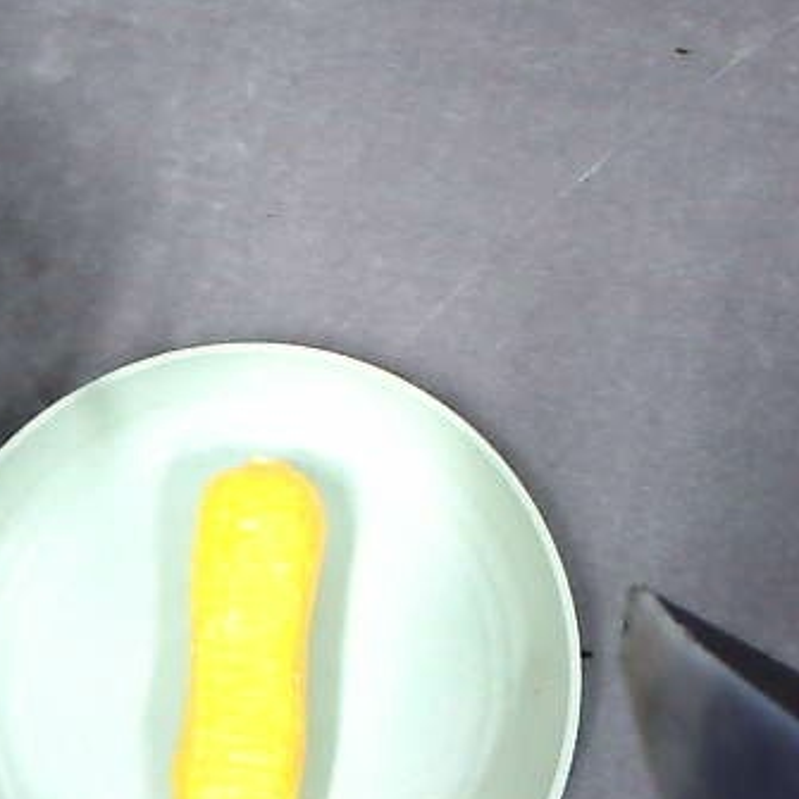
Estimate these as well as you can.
> For someone standing in front of the camera and facing it, is the corn to their right or left?
right
> Should someone behind the camera, looking the same way, grab the corn with their left or right hand if they want to reach across their body?
right
